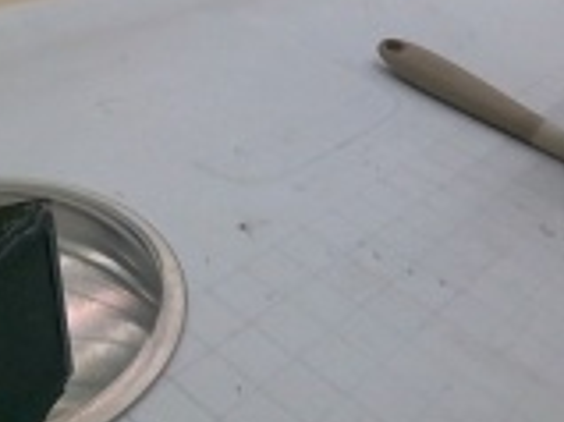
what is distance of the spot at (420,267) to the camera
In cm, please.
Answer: Roughly 33.1 cm.
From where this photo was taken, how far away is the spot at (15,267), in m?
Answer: Roughly 0.079 m.
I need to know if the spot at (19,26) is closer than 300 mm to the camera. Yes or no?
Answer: No.
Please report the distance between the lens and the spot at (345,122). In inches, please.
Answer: Roughly 16.7 in.
